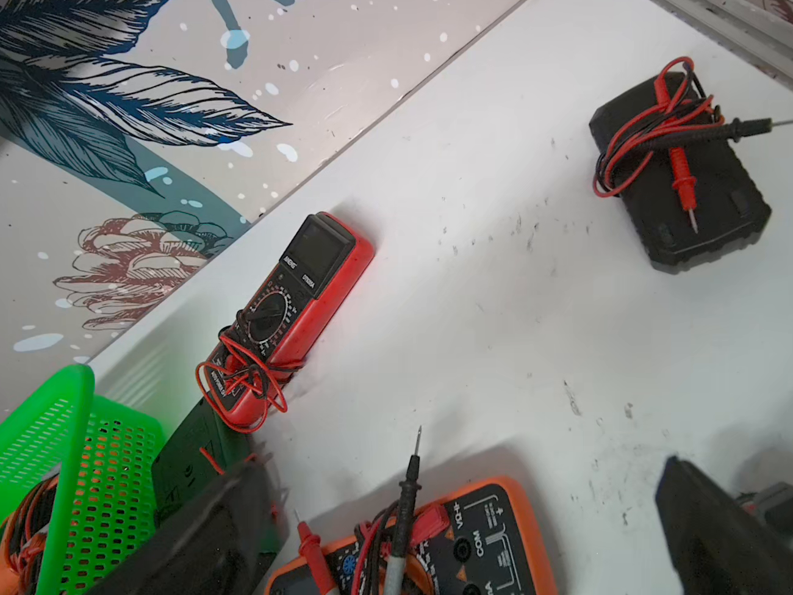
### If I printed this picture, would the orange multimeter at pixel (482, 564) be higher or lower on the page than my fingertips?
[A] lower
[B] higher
[A] lower

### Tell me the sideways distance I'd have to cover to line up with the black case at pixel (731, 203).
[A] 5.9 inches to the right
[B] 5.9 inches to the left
[A] 5.9 inches to the right

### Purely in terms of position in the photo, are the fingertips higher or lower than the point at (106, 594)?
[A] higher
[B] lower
[A] higher

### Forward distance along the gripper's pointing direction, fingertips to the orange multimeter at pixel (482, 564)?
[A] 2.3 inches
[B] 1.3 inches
[A] 2.3 inches

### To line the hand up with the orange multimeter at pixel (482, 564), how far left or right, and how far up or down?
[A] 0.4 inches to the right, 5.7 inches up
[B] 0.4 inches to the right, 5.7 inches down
[B] 0.4 inches to the right, 5.7 inches down

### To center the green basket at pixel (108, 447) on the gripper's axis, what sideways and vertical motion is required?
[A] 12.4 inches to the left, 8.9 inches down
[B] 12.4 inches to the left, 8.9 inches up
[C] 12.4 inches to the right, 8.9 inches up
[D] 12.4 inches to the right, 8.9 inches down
[A] 12.4 inches to the left, 8.9 inches down

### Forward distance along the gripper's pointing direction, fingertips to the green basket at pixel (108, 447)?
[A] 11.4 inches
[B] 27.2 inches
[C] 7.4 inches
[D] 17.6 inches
[C] 7.4 inches

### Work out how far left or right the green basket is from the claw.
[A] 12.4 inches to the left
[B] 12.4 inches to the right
[A] 12.4 inches to the left

